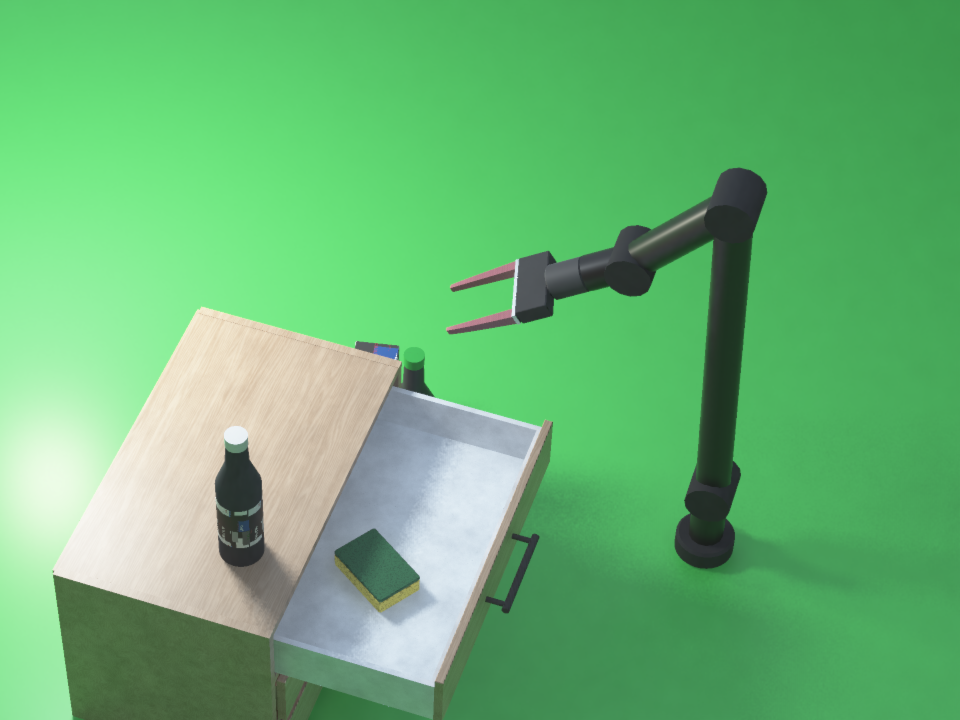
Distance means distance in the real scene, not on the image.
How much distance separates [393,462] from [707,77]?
1.205 metres

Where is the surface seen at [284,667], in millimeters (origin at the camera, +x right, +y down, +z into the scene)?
(-255, 401, 3509)

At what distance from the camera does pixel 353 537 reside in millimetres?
3673

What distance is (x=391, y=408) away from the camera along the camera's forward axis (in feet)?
12.433

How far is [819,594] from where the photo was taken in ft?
12.845

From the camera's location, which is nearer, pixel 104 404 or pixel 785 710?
pixel 785 710

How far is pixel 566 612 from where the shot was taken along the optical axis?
3878 mm

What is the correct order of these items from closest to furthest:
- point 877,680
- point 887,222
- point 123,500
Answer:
1. point 123,500
2. point 877,680
3. point 887,222

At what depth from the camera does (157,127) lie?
4522 millimetres

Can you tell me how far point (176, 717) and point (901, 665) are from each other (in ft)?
3.386

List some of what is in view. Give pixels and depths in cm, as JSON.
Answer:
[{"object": "bottle", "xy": [239, 503], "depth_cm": 340.9}]

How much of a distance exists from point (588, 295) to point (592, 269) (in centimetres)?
64.9

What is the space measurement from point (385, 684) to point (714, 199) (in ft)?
2.467

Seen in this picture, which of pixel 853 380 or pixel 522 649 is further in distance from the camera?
pixel 853 380

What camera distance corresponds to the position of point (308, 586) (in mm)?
3615

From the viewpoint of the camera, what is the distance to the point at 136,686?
11.876 feet

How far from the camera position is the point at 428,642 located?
11.682 ft

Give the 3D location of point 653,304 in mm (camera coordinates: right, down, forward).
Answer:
(277, -89, 4289)
